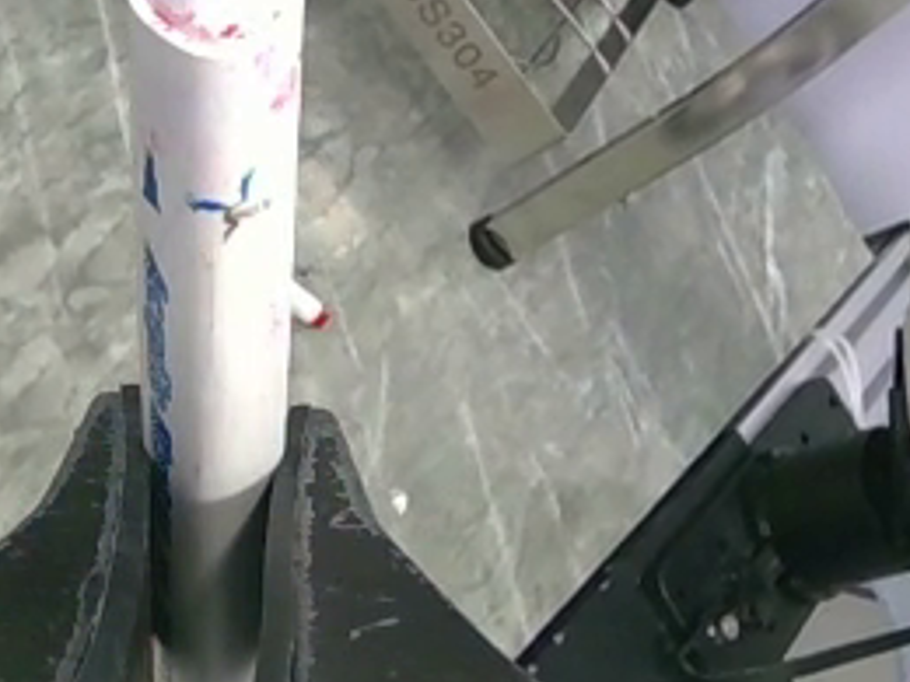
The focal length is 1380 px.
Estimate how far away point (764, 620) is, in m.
0.580
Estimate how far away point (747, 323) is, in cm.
68.1
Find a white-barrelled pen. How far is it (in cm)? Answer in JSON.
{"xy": [215, 155], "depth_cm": 9.6}
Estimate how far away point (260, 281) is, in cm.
10.4
